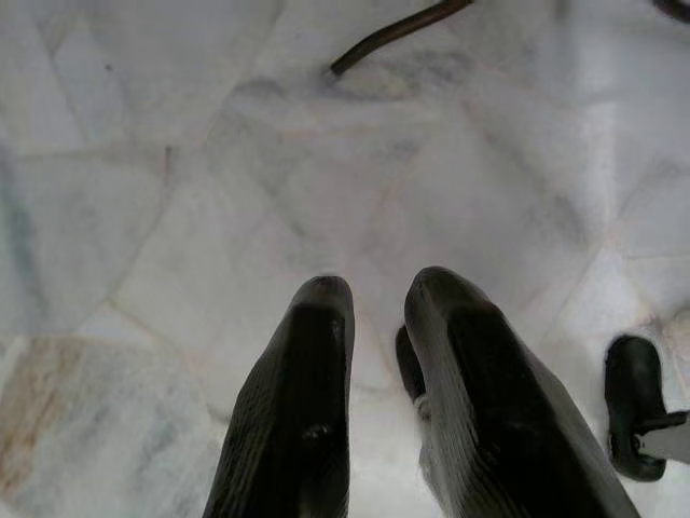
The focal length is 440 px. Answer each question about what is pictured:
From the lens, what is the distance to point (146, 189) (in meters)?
0.785

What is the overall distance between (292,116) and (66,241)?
484mm

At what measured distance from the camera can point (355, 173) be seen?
70.3cm

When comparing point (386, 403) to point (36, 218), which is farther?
point (36, 218)

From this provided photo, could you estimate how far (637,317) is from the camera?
2.092ft

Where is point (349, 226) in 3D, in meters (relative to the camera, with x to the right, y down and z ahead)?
(0.002, -0.053, 0.699)

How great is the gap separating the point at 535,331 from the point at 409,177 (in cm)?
30.3

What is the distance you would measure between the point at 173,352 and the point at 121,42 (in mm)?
603

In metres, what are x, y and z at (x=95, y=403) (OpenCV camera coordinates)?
(-0.433, 0.246, 0.743)

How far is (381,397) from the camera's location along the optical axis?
0.672 meters

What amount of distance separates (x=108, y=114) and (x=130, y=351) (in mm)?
449

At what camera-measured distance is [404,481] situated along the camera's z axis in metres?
0.657

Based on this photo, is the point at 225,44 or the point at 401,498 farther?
the point at 225,44

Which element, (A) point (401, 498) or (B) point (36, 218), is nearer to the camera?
(A) point (401, 498)

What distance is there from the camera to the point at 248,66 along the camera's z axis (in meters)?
0.775

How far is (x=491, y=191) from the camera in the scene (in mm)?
675

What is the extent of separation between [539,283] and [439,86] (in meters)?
0.345

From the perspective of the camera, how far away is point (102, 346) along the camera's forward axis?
75.2cm

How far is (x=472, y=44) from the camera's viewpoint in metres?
0.696

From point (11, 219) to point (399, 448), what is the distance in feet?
2.725

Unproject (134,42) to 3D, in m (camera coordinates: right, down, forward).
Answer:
(-0.413, -0.418, 0.835)
